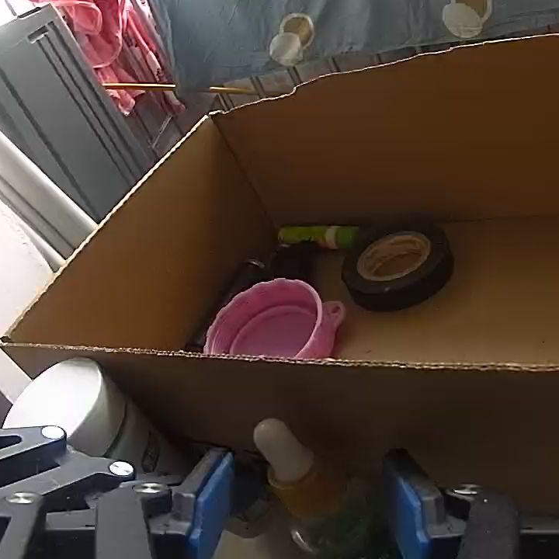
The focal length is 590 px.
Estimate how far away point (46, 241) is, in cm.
130.3
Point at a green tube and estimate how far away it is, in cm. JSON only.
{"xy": [321, 233], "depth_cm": 43.4}
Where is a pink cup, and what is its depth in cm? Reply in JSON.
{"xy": [275, 320], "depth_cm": 38.3}
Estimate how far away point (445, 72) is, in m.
0.322
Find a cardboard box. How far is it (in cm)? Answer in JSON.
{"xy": [529, 409], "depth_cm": 13.3}
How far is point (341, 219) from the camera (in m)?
0.440
